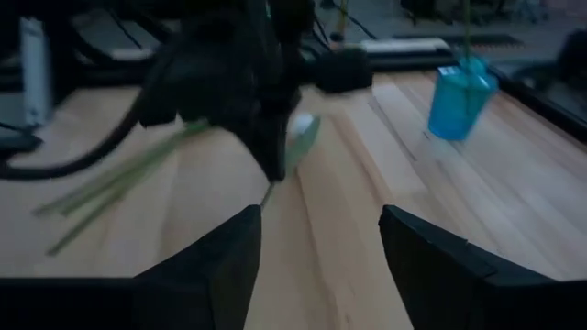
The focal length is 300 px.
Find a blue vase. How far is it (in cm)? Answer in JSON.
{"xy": [465, 85], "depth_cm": 35.6}
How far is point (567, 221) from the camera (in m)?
0.290
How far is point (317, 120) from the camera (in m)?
0.421
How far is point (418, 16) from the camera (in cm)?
400.0
